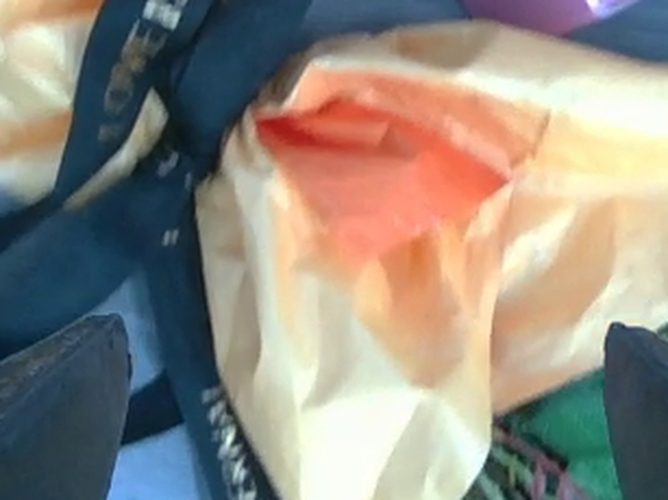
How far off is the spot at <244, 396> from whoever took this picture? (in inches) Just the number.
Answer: 10.3
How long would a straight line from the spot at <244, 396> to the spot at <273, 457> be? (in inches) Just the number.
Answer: 0.8
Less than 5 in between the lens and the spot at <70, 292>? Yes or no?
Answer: no
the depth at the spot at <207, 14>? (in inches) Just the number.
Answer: 10.1
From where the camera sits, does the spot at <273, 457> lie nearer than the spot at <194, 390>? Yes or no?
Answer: yes
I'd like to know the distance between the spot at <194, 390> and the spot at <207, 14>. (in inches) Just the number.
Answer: 4.8
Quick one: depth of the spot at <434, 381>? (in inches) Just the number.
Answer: 9.6
